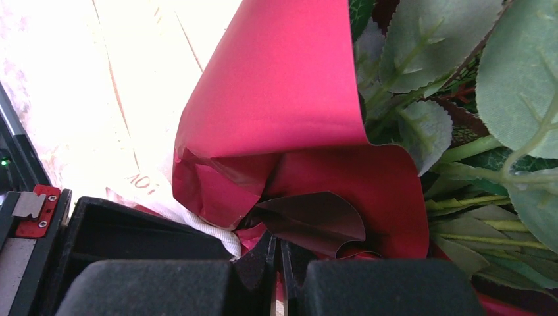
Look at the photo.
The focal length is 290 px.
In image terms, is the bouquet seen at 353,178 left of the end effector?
no

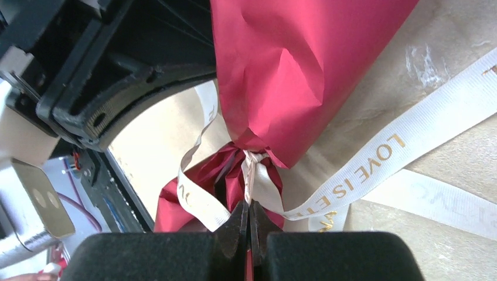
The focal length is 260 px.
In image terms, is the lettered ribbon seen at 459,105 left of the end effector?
no

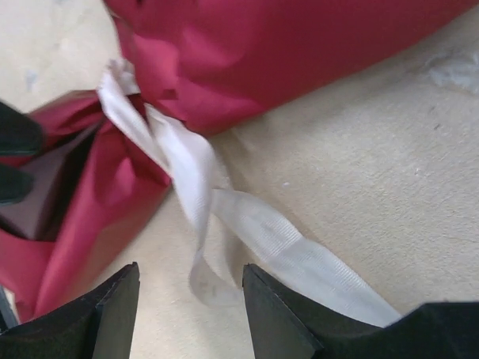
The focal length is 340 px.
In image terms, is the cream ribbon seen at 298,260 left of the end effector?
no

